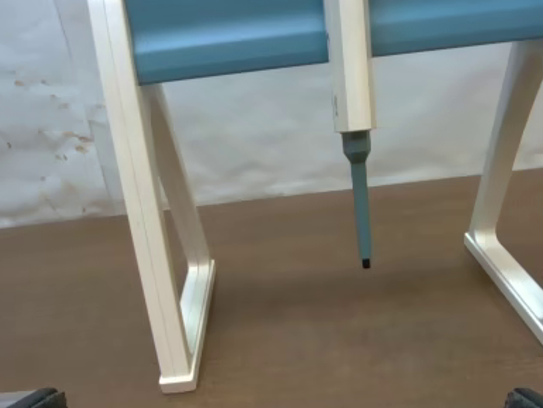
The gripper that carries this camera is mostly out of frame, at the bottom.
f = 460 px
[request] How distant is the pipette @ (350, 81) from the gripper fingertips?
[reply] 209 millimetres, roughly.
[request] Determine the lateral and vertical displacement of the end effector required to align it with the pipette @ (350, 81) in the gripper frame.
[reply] Move the gripper 33 millimetres right and 36 millimetres up.
